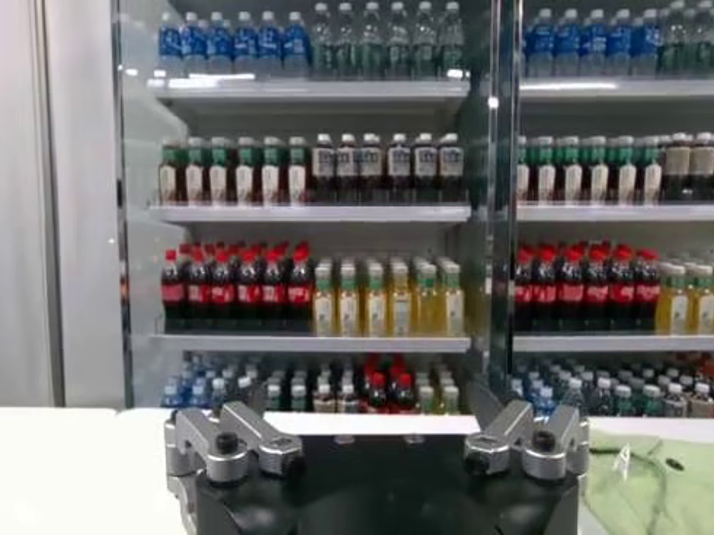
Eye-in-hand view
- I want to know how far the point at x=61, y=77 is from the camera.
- 6.0 ft.
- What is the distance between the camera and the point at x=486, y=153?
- 4.0 ft.
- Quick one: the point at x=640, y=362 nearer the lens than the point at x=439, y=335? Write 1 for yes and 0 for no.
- 0
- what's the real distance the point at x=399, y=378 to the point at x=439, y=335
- 0.6 ft.
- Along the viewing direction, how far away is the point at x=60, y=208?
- 6.1 ft.
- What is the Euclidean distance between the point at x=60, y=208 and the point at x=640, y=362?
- 7.2 ft.
